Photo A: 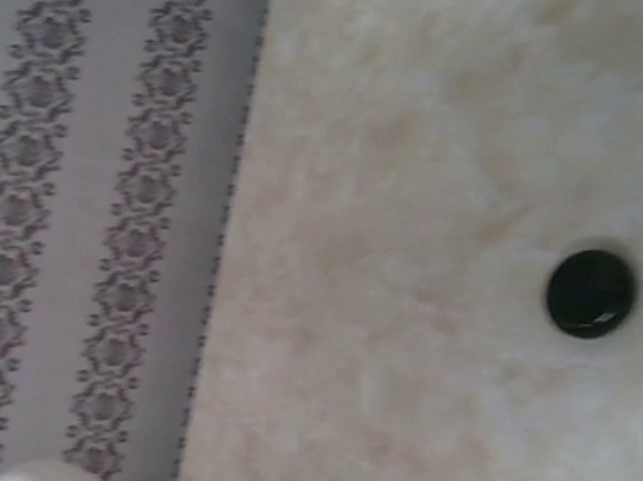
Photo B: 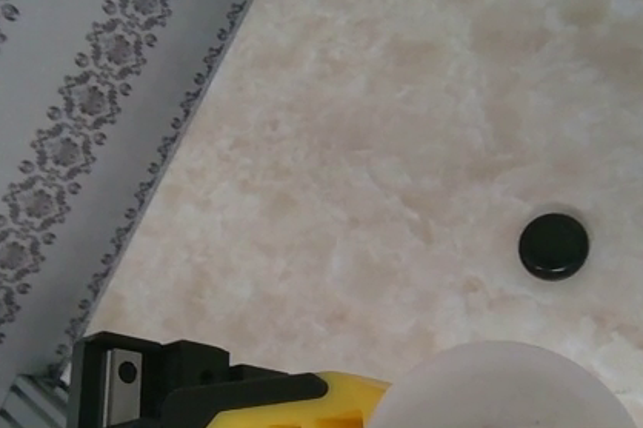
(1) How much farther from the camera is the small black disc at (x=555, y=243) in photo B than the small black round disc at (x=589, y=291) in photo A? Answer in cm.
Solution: 5.6 cm
